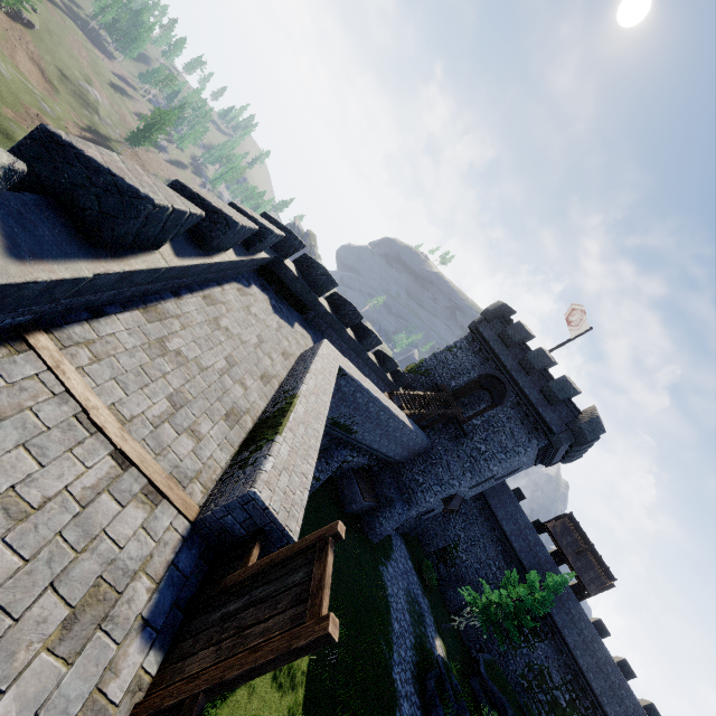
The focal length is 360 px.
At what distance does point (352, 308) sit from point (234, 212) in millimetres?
9981

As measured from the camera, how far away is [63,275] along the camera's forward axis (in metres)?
3.46

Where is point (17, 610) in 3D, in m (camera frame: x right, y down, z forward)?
(-2.60, 1.92, 2.73)

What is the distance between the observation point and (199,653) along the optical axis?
3271 millimetres

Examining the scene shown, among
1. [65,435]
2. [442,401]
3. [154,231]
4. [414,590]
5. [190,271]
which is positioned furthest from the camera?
[414,590]

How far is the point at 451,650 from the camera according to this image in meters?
27.1

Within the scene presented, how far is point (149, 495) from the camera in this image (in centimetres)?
430

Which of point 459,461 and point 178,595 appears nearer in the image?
point 178,595

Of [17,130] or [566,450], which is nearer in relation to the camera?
[566,450]

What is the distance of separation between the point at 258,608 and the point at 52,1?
419ft

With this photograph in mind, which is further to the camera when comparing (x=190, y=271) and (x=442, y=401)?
(x=442, y=401)

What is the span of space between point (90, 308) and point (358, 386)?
1020 centimetres

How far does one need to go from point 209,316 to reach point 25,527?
5.57m

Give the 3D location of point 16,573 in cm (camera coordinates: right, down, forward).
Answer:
(-272, 172, 285)

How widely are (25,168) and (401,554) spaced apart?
31917 millimetres

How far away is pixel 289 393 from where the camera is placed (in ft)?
26.4

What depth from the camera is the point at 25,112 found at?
174 feet

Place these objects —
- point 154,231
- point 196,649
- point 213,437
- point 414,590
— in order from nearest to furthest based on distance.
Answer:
point 196,649 < point 154,231 < point 213,437 < point 414,590

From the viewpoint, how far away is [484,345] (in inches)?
1085

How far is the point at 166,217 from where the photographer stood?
444 centimetres

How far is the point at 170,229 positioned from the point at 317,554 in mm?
4488

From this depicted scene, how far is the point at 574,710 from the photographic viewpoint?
2831cm

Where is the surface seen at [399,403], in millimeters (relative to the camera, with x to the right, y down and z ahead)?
(3265, 3526, 27859)
